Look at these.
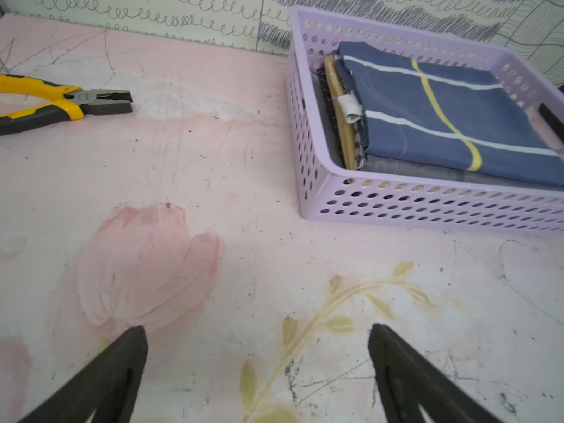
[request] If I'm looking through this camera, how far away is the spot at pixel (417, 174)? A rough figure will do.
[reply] ~23 cm
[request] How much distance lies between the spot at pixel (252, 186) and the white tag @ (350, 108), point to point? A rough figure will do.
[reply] ~12 cm
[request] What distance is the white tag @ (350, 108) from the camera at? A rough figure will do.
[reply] ~24 cm
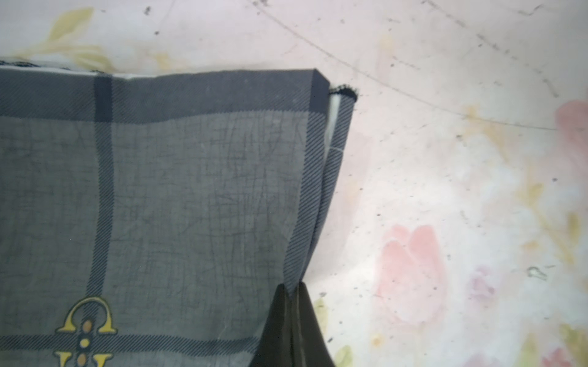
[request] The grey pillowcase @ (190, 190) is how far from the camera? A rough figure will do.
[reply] ~11 cm
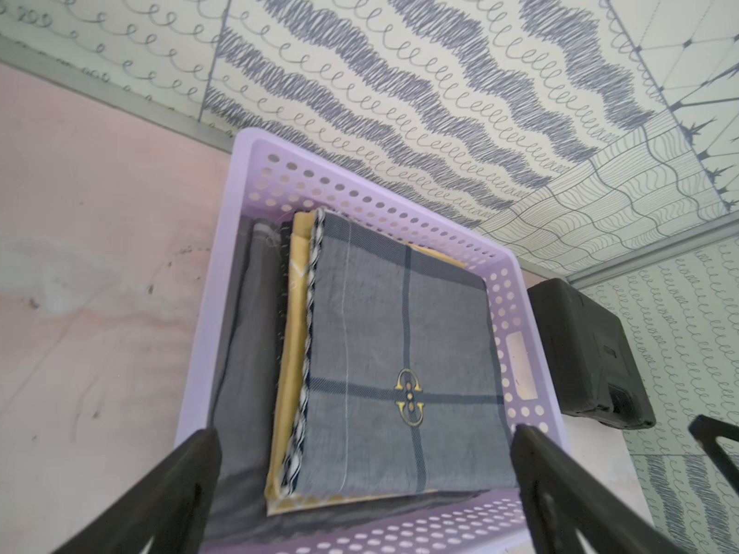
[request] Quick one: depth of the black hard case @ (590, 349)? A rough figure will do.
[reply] ~46 cm
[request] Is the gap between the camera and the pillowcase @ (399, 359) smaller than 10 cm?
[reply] no
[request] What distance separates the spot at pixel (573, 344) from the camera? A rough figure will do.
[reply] ~45 cm
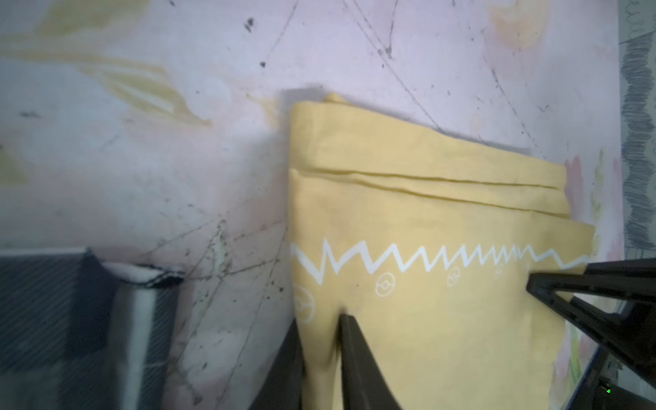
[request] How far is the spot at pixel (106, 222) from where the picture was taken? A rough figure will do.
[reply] ~7 cm
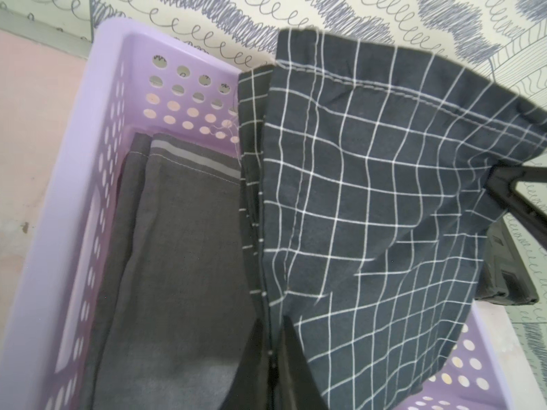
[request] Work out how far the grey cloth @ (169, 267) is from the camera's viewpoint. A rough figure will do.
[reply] ~14 cm
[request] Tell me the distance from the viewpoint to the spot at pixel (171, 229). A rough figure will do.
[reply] ~15 cm
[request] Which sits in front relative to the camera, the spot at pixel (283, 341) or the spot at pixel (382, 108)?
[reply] the spot at pixel (283, 341)
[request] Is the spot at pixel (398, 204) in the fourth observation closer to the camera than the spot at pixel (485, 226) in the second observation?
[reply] yes
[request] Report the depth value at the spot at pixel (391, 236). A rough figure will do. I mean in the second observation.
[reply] ~14 cm
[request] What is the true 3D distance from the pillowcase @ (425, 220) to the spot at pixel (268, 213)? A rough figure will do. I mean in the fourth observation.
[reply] ~8 cm
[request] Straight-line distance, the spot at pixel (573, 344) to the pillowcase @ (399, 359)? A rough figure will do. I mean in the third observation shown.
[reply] ~34 cm
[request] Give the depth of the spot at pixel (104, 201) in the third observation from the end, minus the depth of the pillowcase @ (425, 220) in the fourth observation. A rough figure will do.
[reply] 10 cm
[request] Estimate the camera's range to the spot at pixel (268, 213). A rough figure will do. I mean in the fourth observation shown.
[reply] ~9 cm
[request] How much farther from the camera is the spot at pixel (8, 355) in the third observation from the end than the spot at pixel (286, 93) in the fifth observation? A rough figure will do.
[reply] 6 cm
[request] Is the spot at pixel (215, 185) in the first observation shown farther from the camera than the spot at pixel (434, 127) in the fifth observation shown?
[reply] yes
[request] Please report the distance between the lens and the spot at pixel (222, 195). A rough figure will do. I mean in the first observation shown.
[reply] ~23 cm
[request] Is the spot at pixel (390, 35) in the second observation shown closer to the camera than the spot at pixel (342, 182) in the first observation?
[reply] yes
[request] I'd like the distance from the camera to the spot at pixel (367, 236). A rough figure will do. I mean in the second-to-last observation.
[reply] ~10 cm
